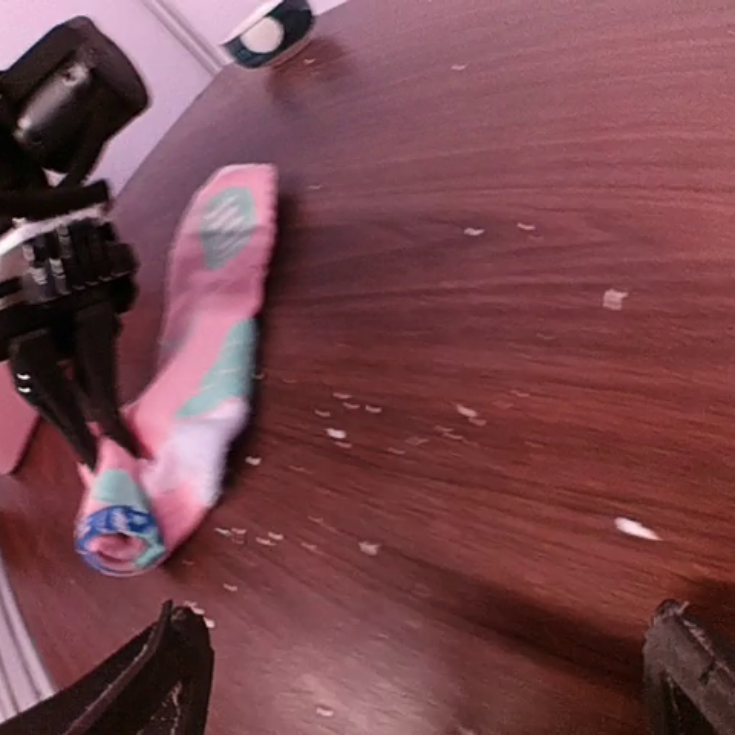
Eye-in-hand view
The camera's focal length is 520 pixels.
**Give me the side offset to the pink sock, measured from the fingertips. Tell me briefly.**
About 11.1 centimetres to the left.

**The pink sock is how far from the camera? Tell me briefly.**
Maybe 18.5 centimetres.

